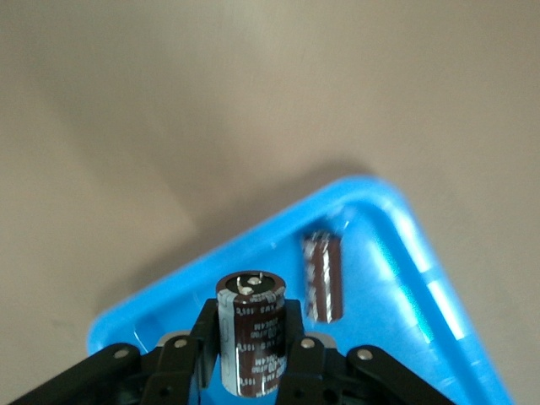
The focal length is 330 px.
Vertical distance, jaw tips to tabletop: 9.6 cm
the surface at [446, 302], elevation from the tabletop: 3.2 cm
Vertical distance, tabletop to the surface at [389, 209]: 3.1 cm
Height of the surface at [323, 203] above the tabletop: 3.4 cm
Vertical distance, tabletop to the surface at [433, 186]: 0.0 cm
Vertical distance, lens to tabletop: 24.4 cm
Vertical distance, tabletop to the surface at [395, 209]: 3.2 cm
